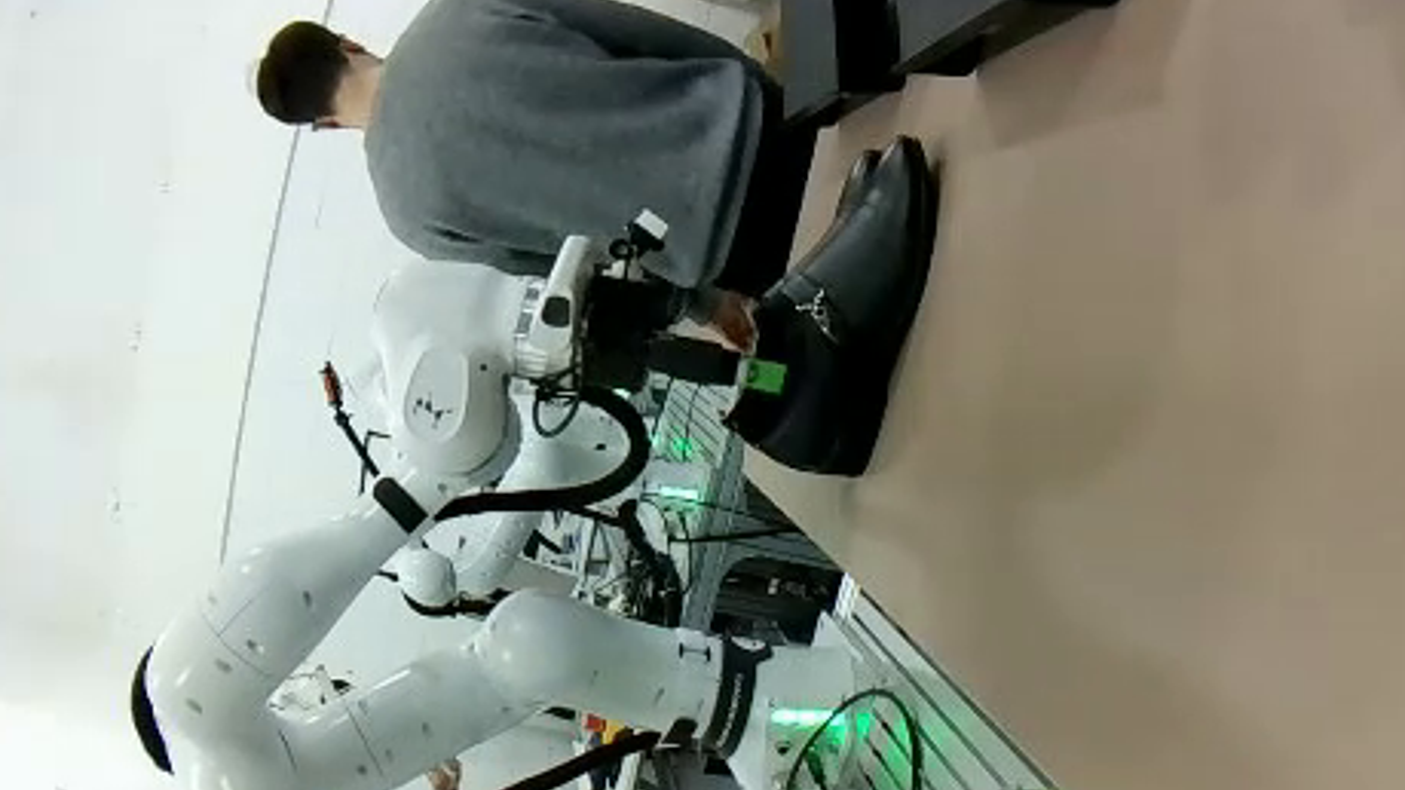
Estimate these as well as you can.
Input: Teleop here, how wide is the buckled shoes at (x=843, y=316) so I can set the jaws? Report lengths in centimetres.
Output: 10.7
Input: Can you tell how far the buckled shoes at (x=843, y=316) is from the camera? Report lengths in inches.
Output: 31.8
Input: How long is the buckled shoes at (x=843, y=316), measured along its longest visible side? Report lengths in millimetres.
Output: 269
